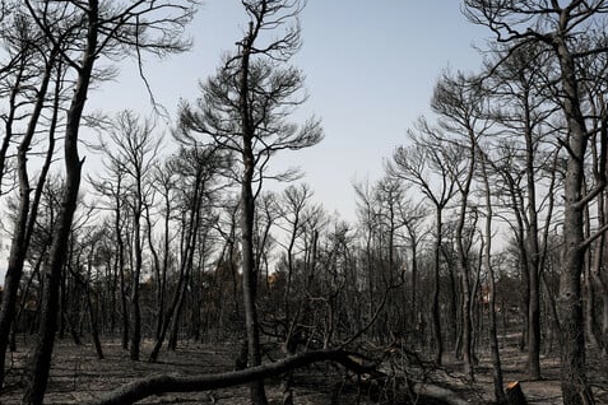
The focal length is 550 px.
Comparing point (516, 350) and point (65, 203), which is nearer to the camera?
point (65, 203)

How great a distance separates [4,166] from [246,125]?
877 centimetres

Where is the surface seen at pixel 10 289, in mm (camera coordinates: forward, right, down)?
(10293, -5684, 1693)

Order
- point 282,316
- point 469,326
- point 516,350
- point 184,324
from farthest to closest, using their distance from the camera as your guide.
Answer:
1. point 184,324
2. point 516,350
3. point 469,326
4. point 282,316

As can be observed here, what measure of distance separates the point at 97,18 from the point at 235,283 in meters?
25.2

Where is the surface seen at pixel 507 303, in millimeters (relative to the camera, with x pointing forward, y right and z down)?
(56801, 20892, 10441)

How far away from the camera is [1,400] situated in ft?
34.7

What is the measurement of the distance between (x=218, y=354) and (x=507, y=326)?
135 feet

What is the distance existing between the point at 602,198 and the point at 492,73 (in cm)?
1212

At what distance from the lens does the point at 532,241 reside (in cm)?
1903

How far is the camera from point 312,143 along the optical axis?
1220 cm

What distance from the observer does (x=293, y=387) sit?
45.8 feet

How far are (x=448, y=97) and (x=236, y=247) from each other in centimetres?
2333

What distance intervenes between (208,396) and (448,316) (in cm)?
3541

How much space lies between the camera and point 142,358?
793 inches

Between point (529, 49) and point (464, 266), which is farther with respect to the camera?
point (464, 266)

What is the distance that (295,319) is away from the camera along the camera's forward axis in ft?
38.7

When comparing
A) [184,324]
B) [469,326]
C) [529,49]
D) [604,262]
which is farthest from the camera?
[184,324]

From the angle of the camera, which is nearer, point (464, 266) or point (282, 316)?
point (282, 316)

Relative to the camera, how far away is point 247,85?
453 inches

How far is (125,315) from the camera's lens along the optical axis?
22.8 meters

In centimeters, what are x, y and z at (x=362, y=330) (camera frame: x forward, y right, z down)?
(1024, 109, 241)

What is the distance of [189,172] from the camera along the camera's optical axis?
22.6 meters
